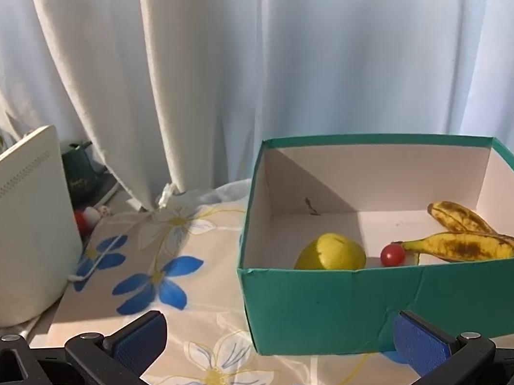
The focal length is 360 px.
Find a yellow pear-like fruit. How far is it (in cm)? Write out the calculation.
Position in the image: (332, 250)
Edge pixels: (302, 251), (364, 251)
Span in the image = 364 − 302 = 62 px
True span ≈ 5.9 cm
Depth = focal length × true span ÷ span in the image = 360 × 5.9 ÷ 62 = 34.3 cm
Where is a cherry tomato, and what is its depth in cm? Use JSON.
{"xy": [392, 254], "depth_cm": 36.5}
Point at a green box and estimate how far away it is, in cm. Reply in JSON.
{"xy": [365, 187], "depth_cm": 43.4}
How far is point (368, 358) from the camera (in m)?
0.293
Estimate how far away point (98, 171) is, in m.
0.577
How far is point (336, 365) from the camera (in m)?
0.292
